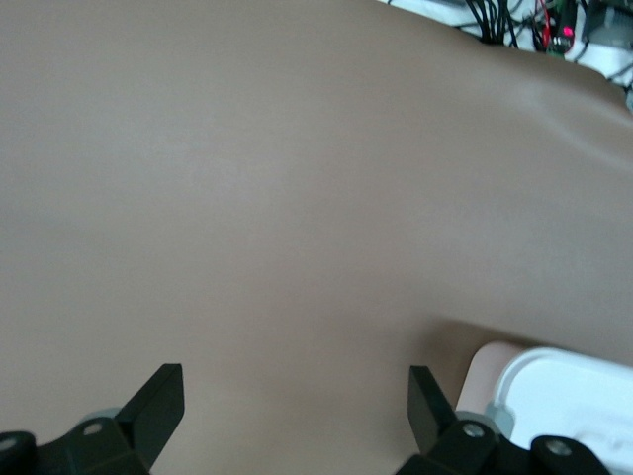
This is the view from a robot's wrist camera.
Say how much deeper point [298, 321] sits than the box at [564, 396]. In inches, please.
5.6
depth check: point [572, 373] beyond point [292, 346]?
No
Next, the distance between point [320, 117] and the box at [564, 396]. In inches, please.
20.5
distance from camera to point [140, 264] (inches)?
24.4
What's the camera depth reading for point [306, 110] (inches)?
24.0
Estimate the distance that separates point [298, 321] and point [235, 156]. In inches, please.
11.2
